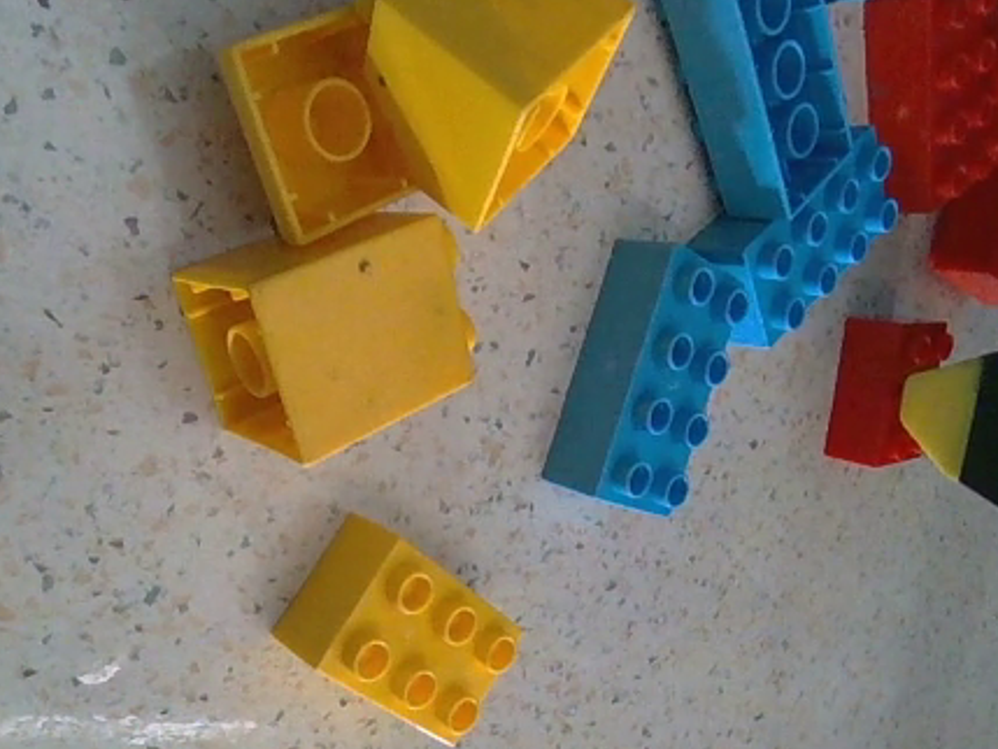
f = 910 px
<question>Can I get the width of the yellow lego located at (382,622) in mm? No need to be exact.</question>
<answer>30</answer>
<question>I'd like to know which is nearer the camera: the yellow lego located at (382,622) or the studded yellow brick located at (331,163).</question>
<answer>studded yellow brick</answer>
